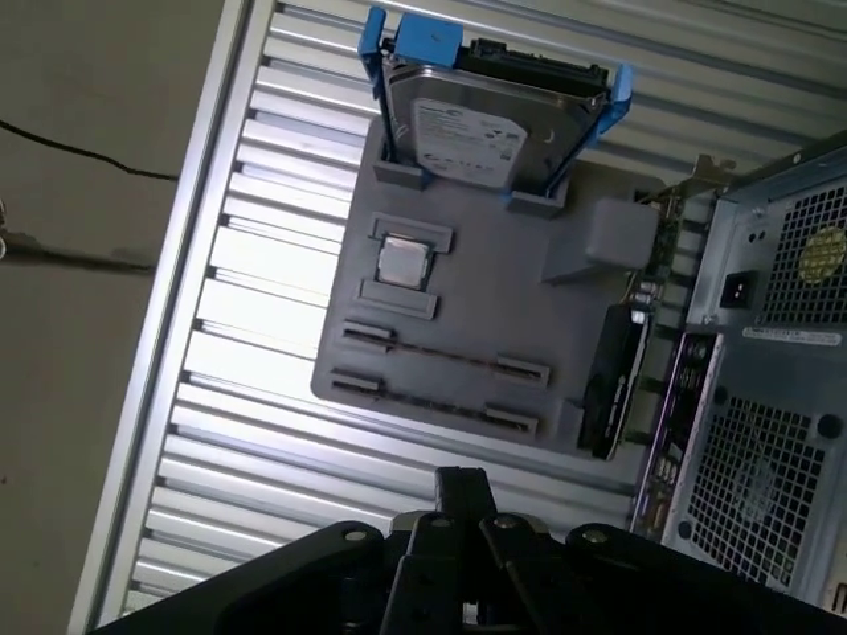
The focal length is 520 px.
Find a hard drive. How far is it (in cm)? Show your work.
Location: (486, 115)
Edge pixels: (373, 81), (596, 138)
Apparent size = √((596 - 373)² + (138 - 81)²) = 230 px
Physical size ≈ 10.9 cm
Depth = focal length · physical size / apparent size = 520 · 10.9 / 230 = 24.6 cm
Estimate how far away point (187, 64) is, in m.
1.14
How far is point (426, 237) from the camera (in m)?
0.36
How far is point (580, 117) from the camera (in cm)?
23.5
